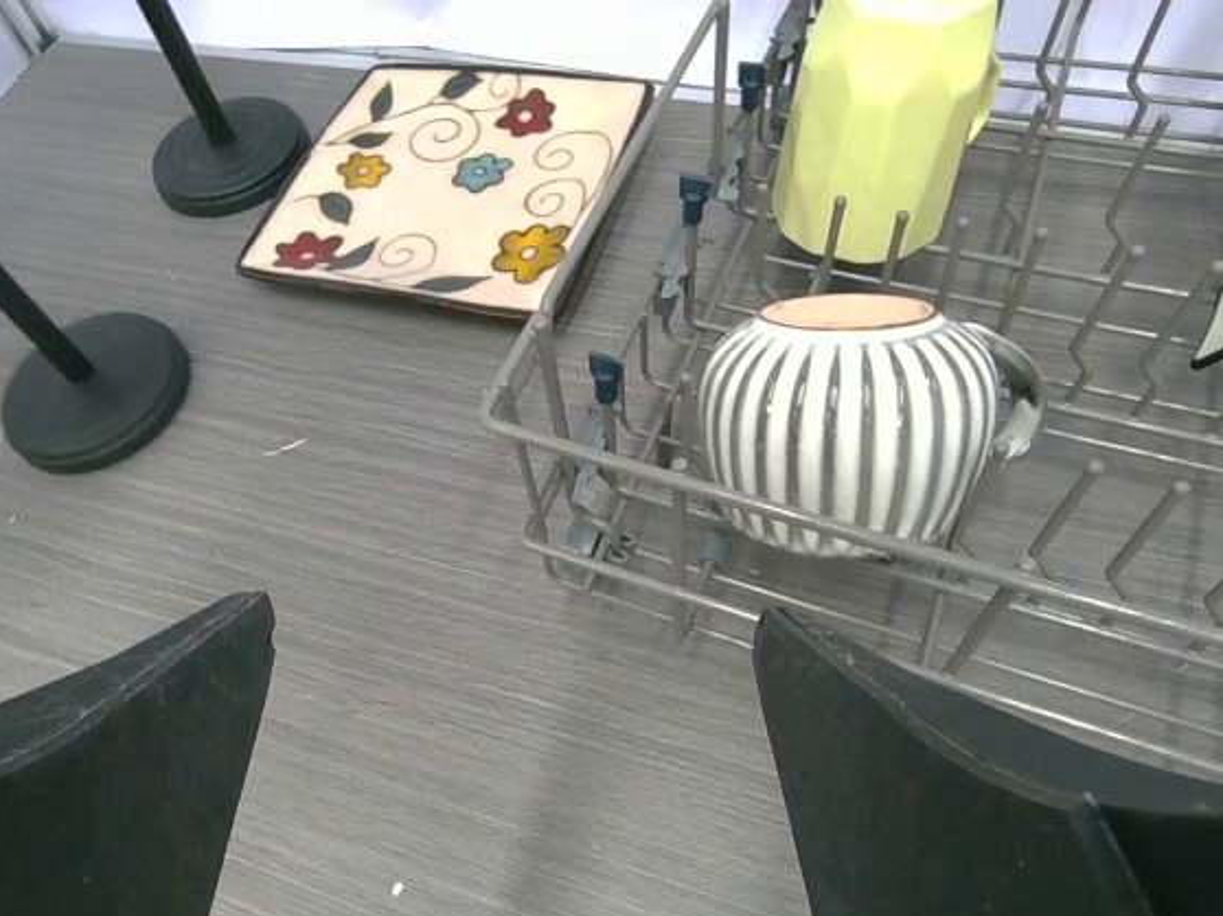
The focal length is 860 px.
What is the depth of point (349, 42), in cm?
67.4
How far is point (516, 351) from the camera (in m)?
0.260
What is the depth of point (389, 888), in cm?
34.5
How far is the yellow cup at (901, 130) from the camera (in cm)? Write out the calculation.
Real size ≈ 7.8 cm
Opposite edges: (792, 103), (966, 146)
Apparent size = √((966 - 792)² + (146 - 103)²) = 179 px
Distance from the camera = focal length · real size / apparent size = 860 · 7.8 / 179 = 37.5 cm
